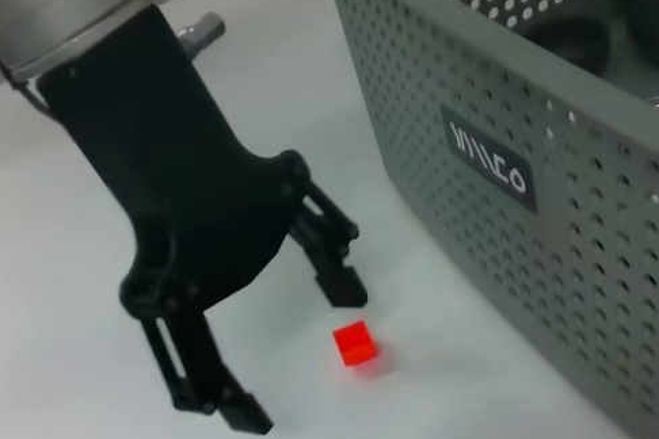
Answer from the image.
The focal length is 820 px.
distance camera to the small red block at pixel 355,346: 36.9 cm
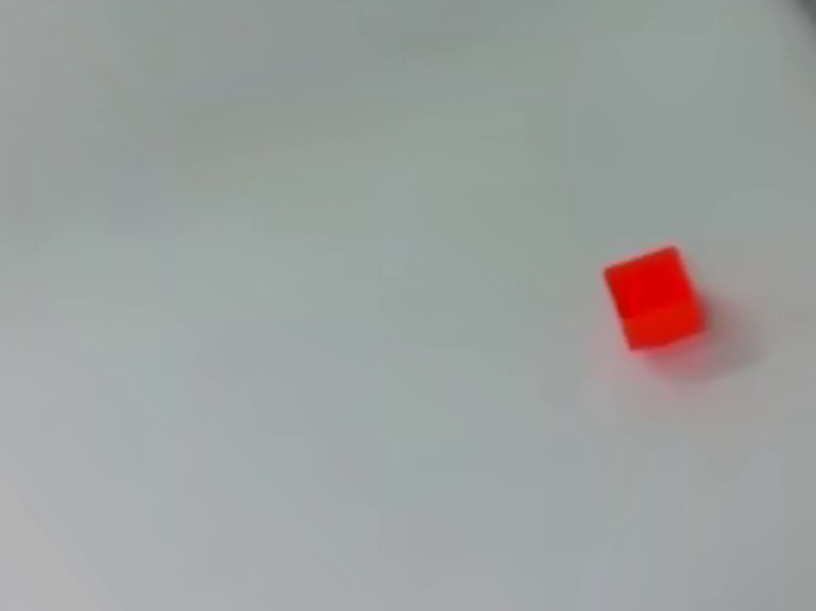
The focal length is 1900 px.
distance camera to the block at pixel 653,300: 37.5 cm
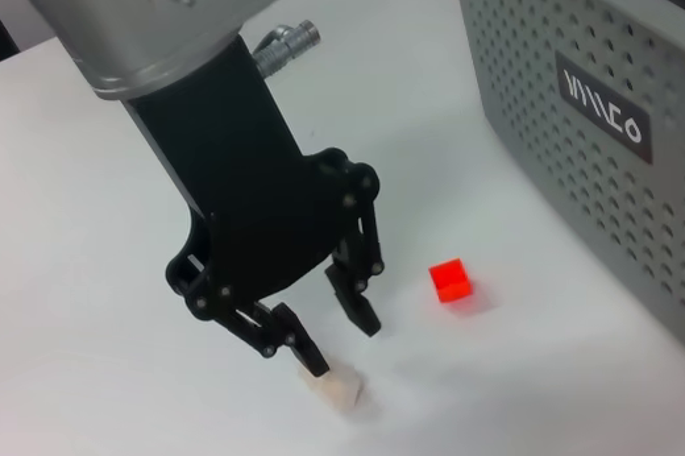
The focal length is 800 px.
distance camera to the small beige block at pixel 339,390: 34.6 cm
